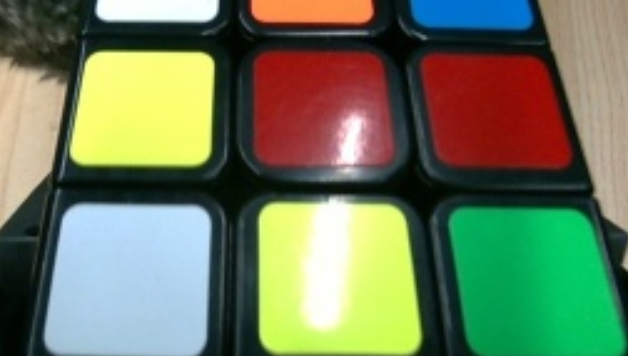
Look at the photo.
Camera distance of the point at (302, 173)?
Approx. 3 inches

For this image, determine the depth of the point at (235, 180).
Approx. 3 inches

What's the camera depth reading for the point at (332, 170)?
Approx. 3 inches

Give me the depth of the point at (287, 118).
Approx. 3 inches

